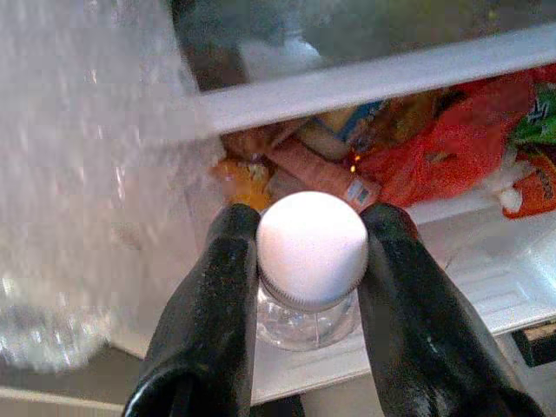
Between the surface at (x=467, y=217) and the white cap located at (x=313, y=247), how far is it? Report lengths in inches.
Best guess: 17.6 inches.

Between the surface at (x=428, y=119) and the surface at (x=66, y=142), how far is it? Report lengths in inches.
Best guess: 14.2 inches.

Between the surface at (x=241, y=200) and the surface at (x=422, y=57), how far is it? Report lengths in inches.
Best guess: 8.8 inches.

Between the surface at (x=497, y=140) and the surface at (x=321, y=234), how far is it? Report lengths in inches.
Best guess: 14.3 inches.

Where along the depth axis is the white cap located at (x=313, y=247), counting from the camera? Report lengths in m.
I'd estimate 0.087 metres.

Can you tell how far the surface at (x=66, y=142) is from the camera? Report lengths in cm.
Estimated at 12.6 centimetres.

